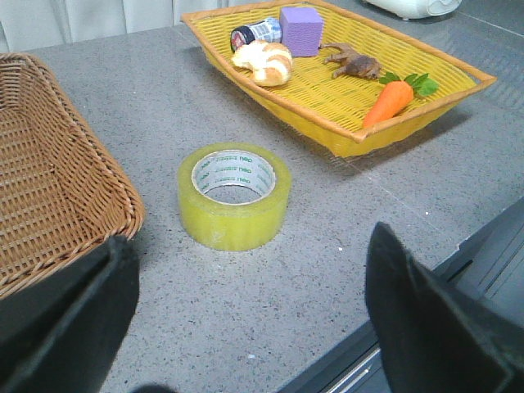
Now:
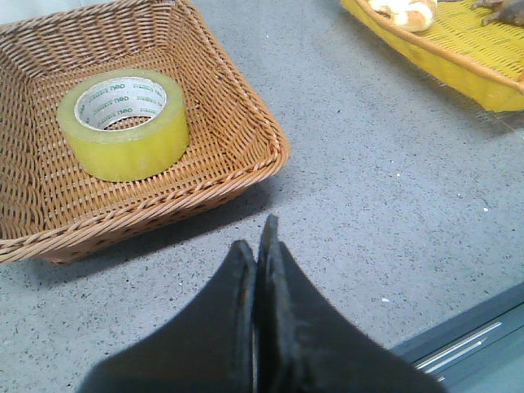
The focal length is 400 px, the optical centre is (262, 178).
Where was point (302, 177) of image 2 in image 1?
[169, 236]
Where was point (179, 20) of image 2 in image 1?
[31, 80]
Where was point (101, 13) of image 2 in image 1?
out of view
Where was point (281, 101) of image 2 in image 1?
[148, 158]
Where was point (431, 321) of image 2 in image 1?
[295, 370]
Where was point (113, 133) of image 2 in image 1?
out of view
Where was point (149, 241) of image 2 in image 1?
out of view
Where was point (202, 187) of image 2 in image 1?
[42, 267]
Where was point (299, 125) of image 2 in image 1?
[166, 182]
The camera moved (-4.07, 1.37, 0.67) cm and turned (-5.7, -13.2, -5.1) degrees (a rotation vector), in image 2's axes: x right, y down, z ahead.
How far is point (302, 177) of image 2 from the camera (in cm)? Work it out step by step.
Same point in image 1: (169, 236)
Lens distortion: small
Corrected for the turn = (169, 236) rotated by (5.7, 13.2, 5.1) degrees = (260, 191)
Disparity in x = 260 - 302 = -42 px
Pixels from centre = 260 - 262 = -2 px
Depth = (focal length * move right - pixels from centre * move ahead) / disparity = (400 * (-4.07) - (-2) * 0.67) / (-42) = (-1628 - (-1.34)) / (-42) = -1626.66 / (-42) = 38.7 cm
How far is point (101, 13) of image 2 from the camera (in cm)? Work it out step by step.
Same point in image 1: out of view, so can't triangulate
Depth by eye ≈ 49.1 cm
